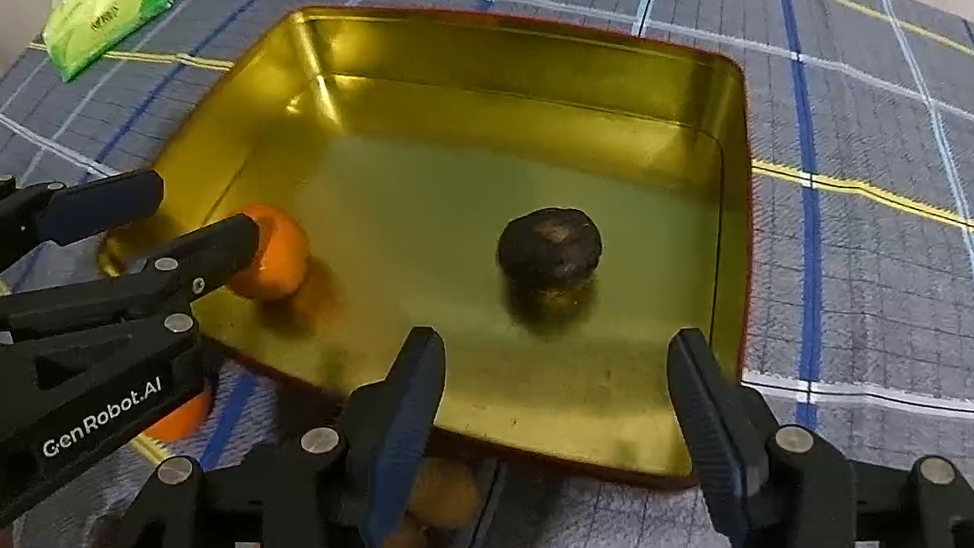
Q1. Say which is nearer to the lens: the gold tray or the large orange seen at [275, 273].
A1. the large orange

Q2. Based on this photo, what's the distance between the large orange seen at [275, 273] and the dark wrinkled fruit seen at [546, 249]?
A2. around 4 in

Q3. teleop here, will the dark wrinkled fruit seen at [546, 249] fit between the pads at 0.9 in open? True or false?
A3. false

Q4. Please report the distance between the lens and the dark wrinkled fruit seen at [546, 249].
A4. around 7 in

